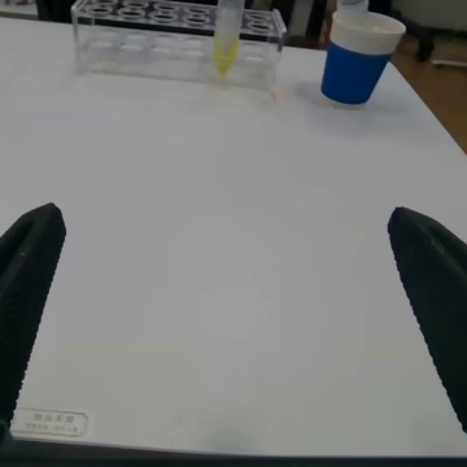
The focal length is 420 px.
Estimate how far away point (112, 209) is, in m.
0.333
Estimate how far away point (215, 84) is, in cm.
51.3
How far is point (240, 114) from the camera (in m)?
0.464
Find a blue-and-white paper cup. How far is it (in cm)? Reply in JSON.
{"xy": [367, 33], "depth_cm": 42.9}
